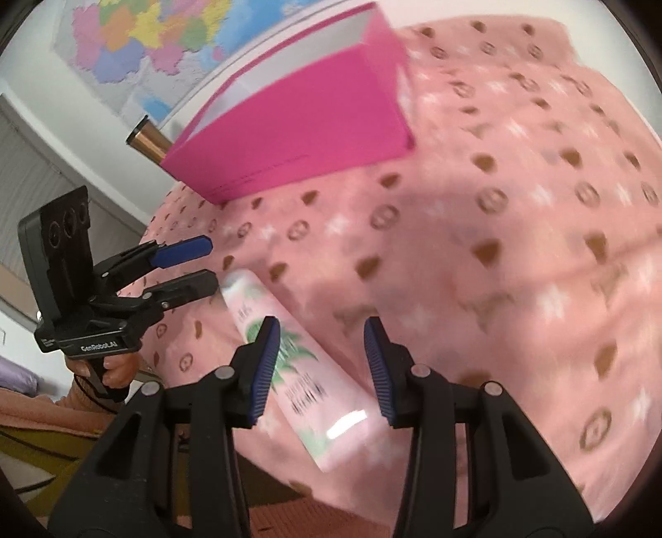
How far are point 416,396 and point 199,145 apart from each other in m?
0.28

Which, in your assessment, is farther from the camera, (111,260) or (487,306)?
(111,260)

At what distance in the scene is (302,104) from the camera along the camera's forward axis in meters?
0.17

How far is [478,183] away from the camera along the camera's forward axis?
146 millimetres

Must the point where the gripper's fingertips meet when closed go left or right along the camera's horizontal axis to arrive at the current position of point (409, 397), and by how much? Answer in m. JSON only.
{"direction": "right", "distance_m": 0.027}

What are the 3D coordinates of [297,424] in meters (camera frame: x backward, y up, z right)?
(-0.120, -0.092, -0.013)

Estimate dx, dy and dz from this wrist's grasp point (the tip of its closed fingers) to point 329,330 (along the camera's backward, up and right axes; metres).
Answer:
(-0.026, -0.007, 0.004)

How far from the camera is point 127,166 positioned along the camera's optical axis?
874 mm

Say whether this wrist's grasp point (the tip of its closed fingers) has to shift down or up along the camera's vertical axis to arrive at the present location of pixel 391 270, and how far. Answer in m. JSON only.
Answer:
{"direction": "up", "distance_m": 0.030}

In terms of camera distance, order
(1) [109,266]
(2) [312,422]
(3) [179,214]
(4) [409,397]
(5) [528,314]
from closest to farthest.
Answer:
1. (4) [409,397]
2. (5) [528,314]
3. (2) [312,422]
4. (1) [109,266]
5. (3) [179,214]

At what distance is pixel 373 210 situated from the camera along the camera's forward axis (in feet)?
0.61

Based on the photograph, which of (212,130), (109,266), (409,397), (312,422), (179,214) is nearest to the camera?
(409,397)

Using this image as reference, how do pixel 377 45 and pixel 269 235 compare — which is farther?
pixel 269 235

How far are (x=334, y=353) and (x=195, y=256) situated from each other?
0.14m

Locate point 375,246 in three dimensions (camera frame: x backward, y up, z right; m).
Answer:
(-0.169, 0.009, 0.036)

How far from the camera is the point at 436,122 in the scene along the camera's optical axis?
19.1 cm

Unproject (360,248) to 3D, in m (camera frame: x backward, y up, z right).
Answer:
(-0.175, 0.008, 0.027)

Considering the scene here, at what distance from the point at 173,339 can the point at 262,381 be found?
0.736ft

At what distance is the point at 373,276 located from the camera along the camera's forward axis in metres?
0.16

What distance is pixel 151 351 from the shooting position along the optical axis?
26.0 centimetres

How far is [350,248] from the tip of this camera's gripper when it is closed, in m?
0.07

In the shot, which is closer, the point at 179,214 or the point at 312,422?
the point at 312,422

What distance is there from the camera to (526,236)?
112 millimetres

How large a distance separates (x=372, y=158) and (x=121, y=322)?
8.88 inches

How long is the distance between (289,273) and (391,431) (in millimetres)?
136

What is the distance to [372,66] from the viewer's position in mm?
126

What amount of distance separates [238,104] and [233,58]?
0.34m
